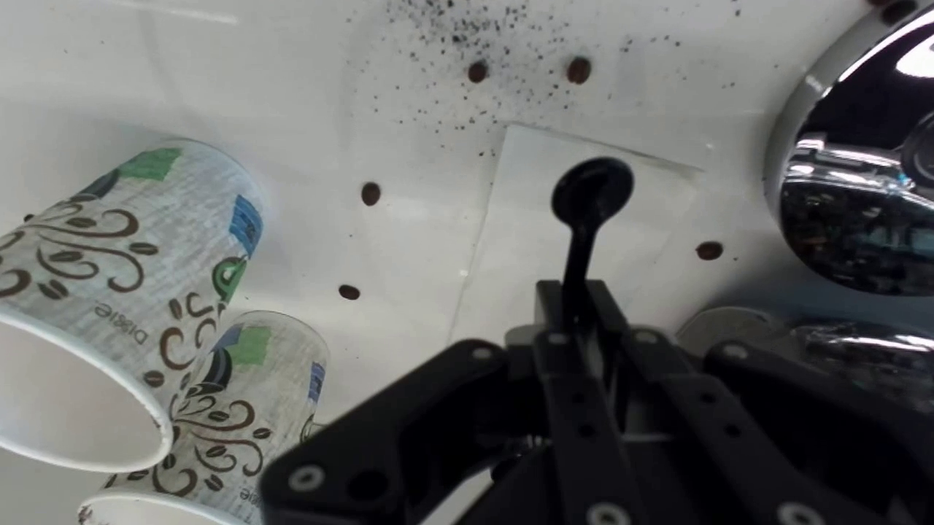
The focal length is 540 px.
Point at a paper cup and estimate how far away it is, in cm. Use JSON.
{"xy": [125, 261], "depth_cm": 17.2}
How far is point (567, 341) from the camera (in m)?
0.127
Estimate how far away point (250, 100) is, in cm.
21.5
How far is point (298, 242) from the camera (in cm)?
26.2
